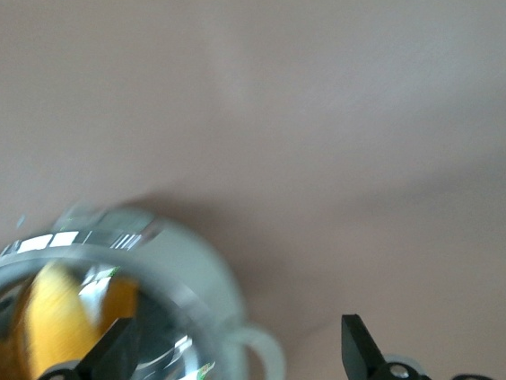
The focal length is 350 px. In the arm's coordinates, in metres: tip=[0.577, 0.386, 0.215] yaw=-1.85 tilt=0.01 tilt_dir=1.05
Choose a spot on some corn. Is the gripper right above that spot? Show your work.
Corn: at (50, 322)
Where the gripper would land: (253, 227)
Gap right in the picture ≈ -0.149 m
Gap up in the picture ≈ -0.045 m
Picture right, in the arm's axes = (cos(yaw), sin(yaw)) = (cos(-1.85), sin(-1.85)) = (-0.276, -0.961)
Picture up, in the arm's axes = (-sin(yaw), cos(yaw)) = (0.961, -0.276)
Move = gap right × picture right + gap up × picture up = -0.149 × (-0.276, -0.961) + (-0.045) × (0.961, -0.276) = (-0.002, 0.156) m
New position = tip + move = (0.577, 0.386) + (-0.002, 0.156) = (0.575, 0.542) m
Length of the move = √((-0.002)² + 0.156²) = 0.156 m
Lined up (within 0.02 m)? 0.156 ≥ 0.02, so no
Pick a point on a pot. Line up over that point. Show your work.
Pot: at (200, 265)
Where the gripper would land: (253, 227)
Gap right in the picture ≈ -0.053 m
Gap up in the picture ≈ -0.031 m
Picture right, in the arm's axes = (cos(yaw), sin(yaw)) = (cos(-1.85), sin(-1.85)) = (-0.276, -0.961)
Picture up, in the arm's axes = (-sin(yaw), cos(yaw)) = (0.961, -0.276)
Move = gap right × picture right + gap up × picture up = -0.053 × (-0.276, -0.961) + (-0.031) × (0.961, -0.276) = (-0.015, 0.059) m
New position = tip + move = (0.577, 0.386) + (-0.015, 0.059) = (0.562, 0.445) m
Length of the move = √((-0.015)² + 0.059²) = 0.061 m
Lined up before moving (within 0.02 m)? 0.061 ≥ 0.02, so no
